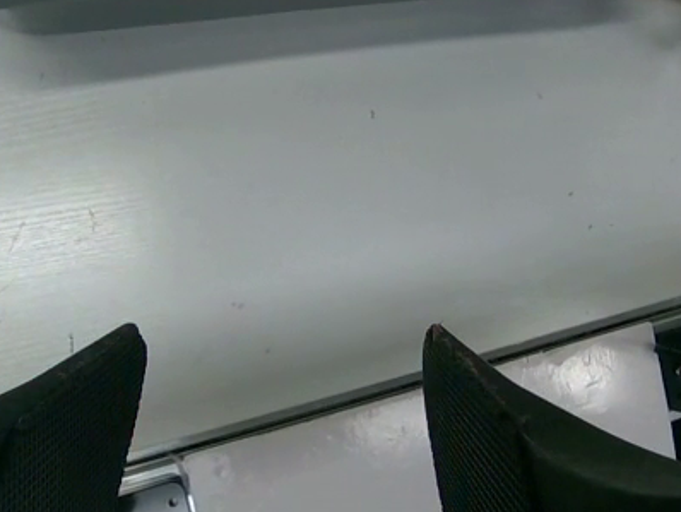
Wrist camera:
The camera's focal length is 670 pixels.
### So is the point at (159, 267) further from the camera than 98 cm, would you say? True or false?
false

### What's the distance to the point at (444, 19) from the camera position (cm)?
roughly 54.5 cm

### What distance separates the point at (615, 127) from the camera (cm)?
roughly 59.1 cm

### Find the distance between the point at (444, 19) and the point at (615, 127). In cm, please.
roughly 17.9 cm

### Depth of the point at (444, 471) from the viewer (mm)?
roughly 125 mm

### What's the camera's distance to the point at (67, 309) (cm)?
roughly 45.2 cm

